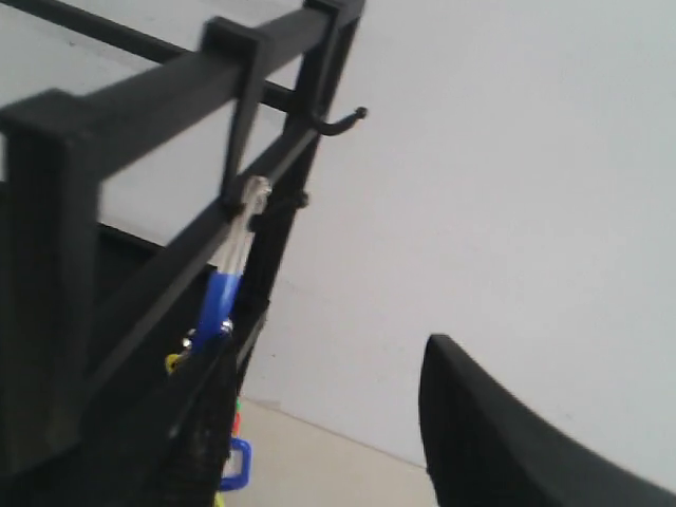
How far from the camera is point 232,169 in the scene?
152mm

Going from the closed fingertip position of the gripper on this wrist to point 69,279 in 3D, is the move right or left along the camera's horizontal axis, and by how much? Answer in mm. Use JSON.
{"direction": "left", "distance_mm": 45}

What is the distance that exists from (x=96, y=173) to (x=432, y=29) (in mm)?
269

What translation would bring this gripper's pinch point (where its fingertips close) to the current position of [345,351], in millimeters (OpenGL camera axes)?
(9, -73, -338)

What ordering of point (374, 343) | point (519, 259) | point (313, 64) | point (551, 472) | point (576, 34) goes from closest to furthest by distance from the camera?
point (551, 472) < point (313, 64) < point (576, 34) < point (519, 259) < point (374, 343)

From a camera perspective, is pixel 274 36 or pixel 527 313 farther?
pixel 527 313

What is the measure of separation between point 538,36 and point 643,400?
0.976 feet

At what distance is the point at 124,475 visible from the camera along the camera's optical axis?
64mm

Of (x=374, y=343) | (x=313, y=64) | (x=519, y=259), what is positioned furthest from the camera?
(x=374, y=343)

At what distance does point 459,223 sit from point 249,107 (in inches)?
10.07

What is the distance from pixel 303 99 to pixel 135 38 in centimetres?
16.2

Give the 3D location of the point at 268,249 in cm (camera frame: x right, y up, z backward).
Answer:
(-4.5, -1.2, -34.6)

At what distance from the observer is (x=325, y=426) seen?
20.17 inches

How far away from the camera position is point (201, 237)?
16.7cm

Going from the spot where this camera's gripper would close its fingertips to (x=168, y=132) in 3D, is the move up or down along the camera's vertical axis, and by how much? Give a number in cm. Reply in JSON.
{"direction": "up", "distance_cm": 5.1}

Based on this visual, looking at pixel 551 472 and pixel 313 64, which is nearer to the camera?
pixel 551 472

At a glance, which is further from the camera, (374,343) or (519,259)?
(374,343)

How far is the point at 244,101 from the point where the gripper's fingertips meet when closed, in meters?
0.072

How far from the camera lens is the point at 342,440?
0.508 m

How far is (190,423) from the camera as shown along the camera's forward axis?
7.9 centimetres

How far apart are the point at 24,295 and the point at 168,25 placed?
0.307m

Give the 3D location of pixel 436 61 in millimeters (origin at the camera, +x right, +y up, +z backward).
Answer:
(61, 104, -319)

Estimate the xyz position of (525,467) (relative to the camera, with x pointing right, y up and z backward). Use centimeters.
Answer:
(2.5, -3.1, -6.8)

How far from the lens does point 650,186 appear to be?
0.328m

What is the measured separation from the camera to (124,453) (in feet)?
0.228

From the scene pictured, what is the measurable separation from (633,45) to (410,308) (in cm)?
23.4

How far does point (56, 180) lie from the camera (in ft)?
0.255
